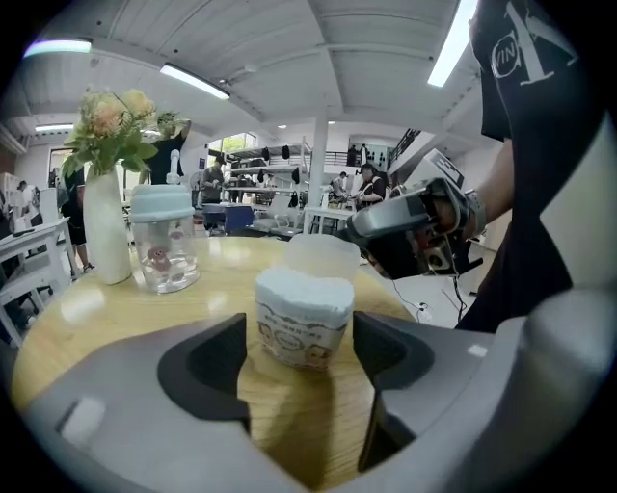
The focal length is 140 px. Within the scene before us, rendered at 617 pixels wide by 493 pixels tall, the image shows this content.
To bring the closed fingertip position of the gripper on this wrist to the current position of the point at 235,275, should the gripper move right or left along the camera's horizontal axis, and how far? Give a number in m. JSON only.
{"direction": "left", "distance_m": 0.128}

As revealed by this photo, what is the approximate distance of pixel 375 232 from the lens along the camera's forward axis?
11.4cm

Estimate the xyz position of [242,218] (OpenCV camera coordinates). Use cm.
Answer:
(-111.7, -46.5, 246.2)

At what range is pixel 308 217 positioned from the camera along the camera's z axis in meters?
1.747

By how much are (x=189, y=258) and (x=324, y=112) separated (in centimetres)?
369.1

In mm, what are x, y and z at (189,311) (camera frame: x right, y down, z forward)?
(-142, 83, 141)

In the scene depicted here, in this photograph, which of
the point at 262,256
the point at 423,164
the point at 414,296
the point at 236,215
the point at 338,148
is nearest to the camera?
the point at 423,164

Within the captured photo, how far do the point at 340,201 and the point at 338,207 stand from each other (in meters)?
0.096

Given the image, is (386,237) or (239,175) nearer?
(386,237)

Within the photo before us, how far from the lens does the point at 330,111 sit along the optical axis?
8.004 feet

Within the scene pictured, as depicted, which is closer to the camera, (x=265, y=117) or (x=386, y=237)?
(x=386, y=237)

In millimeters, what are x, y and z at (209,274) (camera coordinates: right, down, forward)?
(-166, 54, 225)

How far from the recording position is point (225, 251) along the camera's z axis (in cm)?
33.0

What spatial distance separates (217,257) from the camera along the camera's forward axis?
0.293 metres

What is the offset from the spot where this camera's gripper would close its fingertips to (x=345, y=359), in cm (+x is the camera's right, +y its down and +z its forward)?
(3.0, 5.4, 0.1)

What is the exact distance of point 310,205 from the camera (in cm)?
298.1

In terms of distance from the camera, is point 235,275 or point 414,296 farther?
point 414,296

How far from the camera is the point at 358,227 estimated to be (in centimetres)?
11.9

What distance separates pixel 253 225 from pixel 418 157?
200.31 inches

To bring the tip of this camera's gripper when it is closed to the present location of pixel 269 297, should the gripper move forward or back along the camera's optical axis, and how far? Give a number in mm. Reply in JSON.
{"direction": "back", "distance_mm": 31}

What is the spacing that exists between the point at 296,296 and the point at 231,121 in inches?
194.51

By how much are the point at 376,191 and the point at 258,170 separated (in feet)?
7.758

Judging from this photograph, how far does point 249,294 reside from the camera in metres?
0.195

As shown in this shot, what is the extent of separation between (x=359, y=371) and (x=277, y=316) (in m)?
0.097

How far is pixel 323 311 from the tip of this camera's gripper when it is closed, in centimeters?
4.4

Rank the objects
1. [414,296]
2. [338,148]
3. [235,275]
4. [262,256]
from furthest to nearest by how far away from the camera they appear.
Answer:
[338,148], [414,296], [262,256], [235,275]

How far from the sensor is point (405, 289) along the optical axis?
61.03 inches
